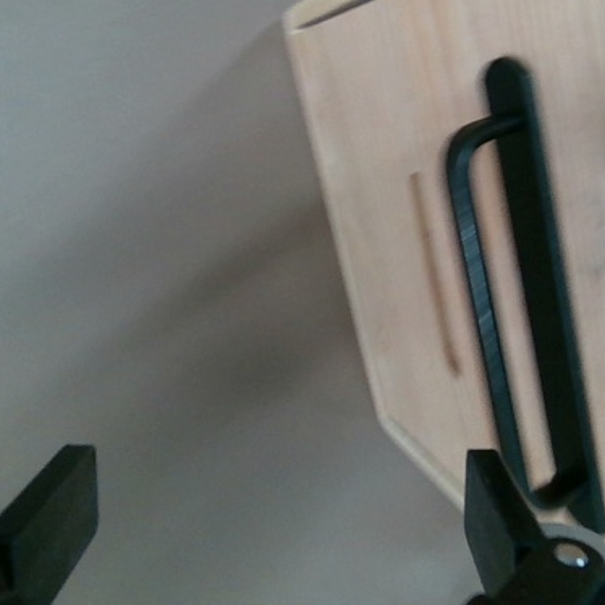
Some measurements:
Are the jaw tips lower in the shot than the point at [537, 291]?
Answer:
yes
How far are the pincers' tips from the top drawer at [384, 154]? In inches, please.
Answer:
8.5
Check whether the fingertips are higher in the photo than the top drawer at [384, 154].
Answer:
no
